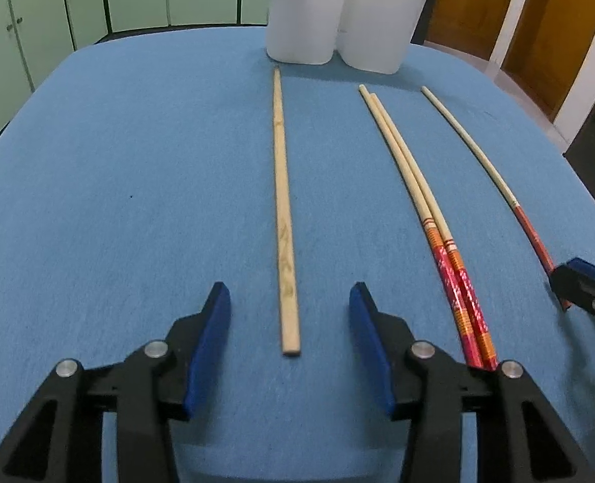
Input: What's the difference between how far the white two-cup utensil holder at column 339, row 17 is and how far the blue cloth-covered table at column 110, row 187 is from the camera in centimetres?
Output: Just about 7.7 centimetres.
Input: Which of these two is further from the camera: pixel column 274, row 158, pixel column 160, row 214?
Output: That would be pixel column 274, row 158.
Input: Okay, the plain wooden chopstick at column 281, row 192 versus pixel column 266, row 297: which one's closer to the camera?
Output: I'd say pixel column 266, row 297.
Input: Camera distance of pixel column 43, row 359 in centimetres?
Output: 9.6 centimetres from the camera.
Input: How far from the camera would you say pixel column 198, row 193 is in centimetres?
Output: 15.9 centimetres or so.
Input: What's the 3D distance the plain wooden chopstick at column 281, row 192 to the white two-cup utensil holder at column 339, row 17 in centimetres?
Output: ~19.9 centimetres
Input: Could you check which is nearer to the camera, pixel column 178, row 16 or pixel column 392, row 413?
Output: Pixel column 392, row 413, I think.
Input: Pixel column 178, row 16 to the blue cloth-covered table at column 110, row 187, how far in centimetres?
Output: 202.6 centimetres or so.
